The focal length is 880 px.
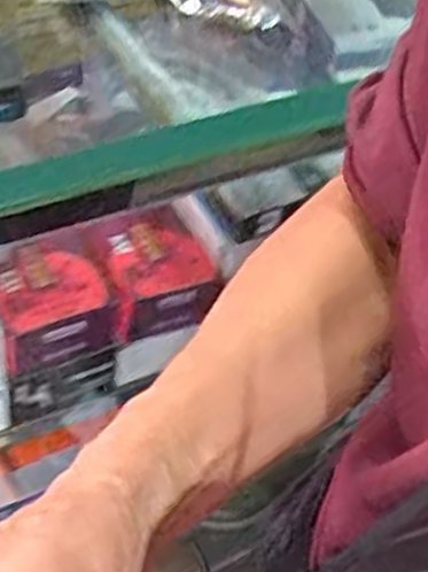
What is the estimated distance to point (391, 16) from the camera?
3.583 feet

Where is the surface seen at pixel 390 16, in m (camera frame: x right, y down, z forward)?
(0.215, -0.329, 1.091)

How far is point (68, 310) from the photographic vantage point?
0.751 m

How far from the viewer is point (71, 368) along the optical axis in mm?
798

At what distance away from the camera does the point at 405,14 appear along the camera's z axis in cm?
109.2

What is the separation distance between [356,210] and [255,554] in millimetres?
219

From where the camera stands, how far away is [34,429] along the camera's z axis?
83.3cm

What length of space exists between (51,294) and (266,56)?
0.508 meters

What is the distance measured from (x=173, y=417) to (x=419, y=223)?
122 millimetres

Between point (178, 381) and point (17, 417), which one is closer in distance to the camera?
point (178, 381)

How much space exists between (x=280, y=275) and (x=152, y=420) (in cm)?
10.4

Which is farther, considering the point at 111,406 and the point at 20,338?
the point at 111,406

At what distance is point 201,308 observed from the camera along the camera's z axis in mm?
845

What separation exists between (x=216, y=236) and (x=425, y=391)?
0.463m

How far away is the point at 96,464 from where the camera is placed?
321 mm

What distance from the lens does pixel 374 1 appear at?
1097 millimetres

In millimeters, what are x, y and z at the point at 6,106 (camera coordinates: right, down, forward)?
(-164, -142, 684)

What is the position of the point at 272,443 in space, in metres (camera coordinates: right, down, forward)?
(0.025, 0.067, 0.378)

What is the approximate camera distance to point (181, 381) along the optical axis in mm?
359

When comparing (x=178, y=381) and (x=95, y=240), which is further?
(x=95, y=240)

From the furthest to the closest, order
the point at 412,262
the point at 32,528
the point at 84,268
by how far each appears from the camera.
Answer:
the point at 84,268 → the point at 412,262 → the point at 32,528

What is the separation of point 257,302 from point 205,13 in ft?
1.675

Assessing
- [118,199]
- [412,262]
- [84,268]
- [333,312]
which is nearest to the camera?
[412,262]
